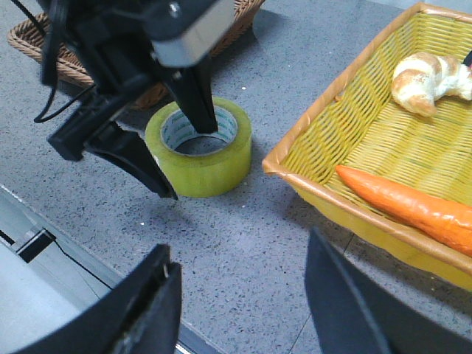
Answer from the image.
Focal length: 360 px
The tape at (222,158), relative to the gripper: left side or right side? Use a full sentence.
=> Relative to the gripper, the tape at (222,158) is on the left.
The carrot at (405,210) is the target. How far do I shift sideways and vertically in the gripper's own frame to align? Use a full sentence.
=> To line the gripper up with the carrot at (405,210) in its own frame, it should move 5.6 in right and 2.9 in down.
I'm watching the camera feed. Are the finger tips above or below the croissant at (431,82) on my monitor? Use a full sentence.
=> In the camera image, the finger tips are below the croissant at (431,82).
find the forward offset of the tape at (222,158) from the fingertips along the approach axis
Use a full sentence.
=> Along the tool axis, the tape at (222,158) sits beyond the tool tip by 9.3 in.
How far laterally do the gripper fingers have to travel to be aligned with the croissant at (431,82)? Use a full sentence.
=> In the left-right direction, the croissant at (431,82) is displaced from the claw by 8.7 in right.
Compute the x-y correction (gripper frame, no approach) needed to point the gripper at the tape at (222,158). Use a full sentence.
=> The in-plane displacement from the gripper axis to the tape at (222,158) amounts to 0.6 in left and 1.7 in down.
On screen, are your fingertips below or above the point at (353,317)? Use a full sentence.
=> The fingertips appear above the point at (353,317) in the image.
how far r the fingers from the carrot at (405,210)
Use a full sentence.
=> The carrot at (405,210) lies roughly 9.6 in from the fingertips.
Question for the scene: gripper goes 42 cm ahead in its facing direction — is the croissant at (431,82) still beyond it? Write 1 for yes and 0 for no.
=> 0
